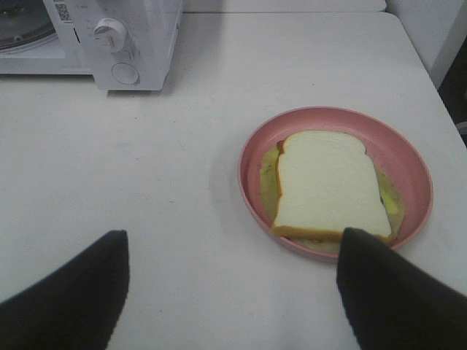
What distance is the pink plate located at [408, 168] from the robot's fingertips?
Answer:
I'd put it at 0.359 metres.
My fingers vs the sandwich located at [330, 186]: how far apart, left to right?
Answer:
Should be 0.102 metres to the right.
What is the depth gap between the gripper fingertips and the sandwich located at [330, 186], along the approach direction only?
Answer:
0.230 metres in the pointing direction.
